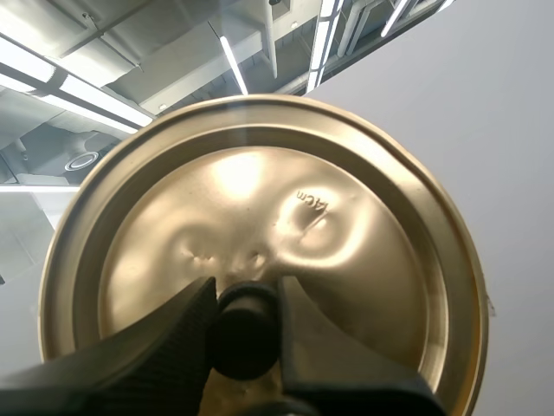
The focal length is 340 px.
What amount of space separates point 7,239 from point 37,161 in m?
0.826

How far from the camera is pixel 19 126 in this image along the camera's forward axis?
2607 mm

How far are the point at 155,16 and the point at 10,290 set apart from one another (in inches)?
101.44

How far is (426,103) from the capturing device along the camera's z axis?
1.445 ft

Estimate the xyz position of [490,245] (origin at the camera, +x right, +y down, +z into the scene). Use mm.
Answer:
(237, 44, 381)

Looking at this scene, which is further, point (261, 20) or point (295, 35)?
point (295, 35)

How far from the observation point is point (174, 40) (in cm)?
283.0

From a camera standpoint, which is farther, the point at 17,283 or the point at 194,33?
the point at 194,33

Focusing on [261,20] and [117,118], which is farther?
[261,20]

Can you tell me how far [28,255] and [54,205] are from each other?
0.584 meters

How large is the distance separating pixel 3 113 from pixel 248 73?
8.153 ft

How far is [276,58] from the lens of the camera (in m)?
4.033

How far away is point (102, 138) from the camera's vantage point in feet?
11.403

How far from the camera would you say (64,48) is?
7.890 ft

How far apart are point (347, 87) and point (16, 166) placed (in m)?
3.541

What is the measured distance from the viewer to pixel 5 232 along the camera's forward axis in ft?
8.937

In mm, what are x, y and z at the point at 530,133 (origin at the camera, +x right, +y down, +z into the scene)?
(299, -90, 403)

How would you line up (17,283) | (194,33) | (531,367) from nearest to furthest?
(531,367) < (17,283) < (194,33)

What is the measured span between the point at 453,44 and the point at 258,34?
3.199 meters

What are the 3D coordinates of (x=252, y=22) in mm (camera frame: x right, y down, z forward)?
(-281, -1687, 3052)

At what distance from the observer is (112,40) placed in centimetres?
252.3

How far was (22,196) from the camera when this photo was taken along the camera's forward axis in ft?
9.694

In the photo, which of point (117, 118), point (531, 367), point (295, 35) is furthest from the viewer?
point (295, 35)
